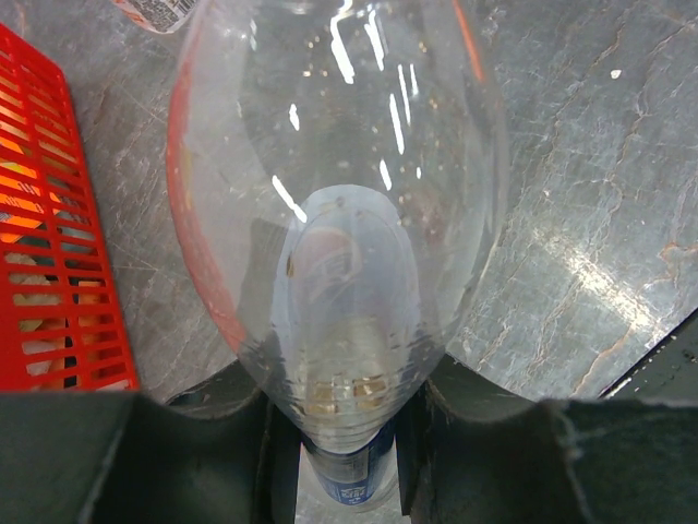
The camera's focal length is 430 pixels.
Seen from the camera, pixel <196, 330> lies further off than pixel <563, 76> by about five centimetres.
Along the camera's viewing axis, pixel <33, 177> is thirty-three centimetres out.
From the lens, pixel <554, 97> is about thirty-one centimetres away.
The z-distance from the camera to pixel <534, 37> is thirty-two centimetres.
